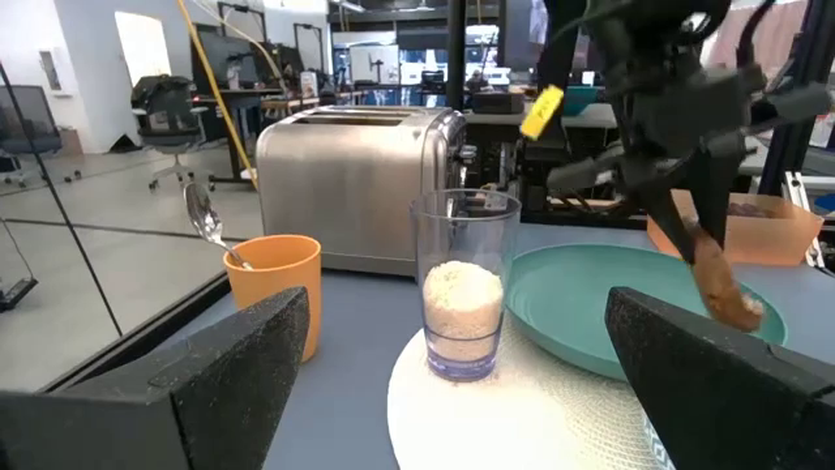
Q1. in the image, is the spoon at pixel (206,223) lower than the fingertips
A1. no

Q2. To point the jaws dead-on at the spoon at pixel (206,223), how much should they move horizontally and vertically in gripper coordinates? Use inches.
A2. left by 7.5 inches, down by 2.0 inches

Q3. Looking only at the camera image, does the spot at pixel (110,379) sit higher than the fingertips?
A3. no

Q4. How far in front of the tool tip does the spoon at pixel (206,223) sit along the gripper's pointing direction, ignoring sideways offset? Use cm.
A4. approximately 23.7 centimetres

